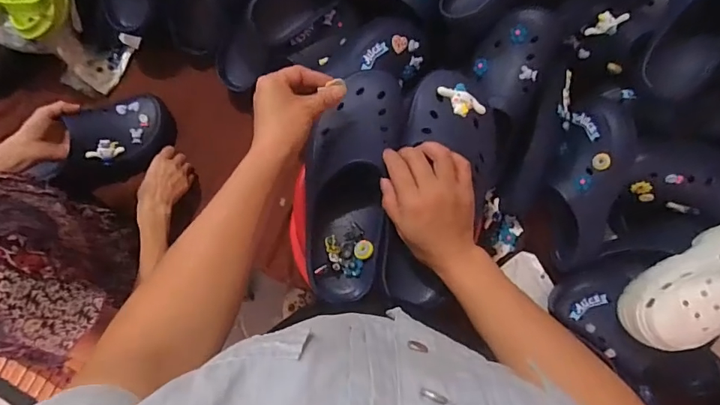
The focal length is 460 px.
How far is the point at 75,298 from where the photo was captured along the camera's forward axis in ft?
1.650

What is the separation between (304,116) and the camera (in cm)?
48.0

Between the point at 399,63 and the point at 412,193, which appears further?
the point at 399,63

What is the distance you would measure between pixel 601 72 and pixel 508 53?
194 millimetres

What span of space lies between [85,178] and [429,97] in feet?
2.188

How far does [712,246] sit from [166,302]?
752mm

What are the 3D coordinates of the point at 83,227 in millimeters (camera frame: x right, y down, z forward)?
(-409, 38, 670)

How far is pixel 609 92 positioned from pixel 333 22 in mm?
482

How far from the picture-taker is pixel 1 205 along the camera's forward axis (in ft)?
1.822

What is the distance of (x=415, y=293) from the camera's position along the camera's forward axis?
0.555 m

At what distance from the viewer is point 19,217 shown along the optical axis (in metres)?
0.543

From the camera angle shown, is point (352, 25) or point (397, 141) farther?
point (352, 25)

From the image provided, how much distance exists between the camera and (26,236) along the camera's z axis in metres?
0.500

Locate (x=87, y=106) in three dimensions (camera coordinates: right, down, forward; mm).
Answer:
(-522, -184, 875)

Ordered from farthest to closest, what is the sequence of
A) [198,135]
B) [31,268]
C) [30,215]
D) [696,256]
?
[198,135], [696,256], [30,215], [31,268]

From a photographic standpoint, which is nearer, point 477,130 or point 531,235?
point 477,130

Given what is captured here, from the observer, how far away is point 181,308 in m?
0.371

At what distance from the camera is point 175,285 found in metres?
0.378

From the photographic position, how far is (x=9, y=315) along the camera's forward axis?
44.3cm

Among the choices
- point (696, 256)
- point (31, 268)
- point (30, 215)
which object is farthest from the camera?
point (696, 256)

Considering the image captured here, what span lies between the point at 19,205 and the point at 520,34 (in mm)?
734

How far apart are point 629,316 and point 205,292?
61.5cm

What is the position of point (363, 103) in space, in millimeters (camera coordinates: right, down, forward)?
(4, -122, 575)
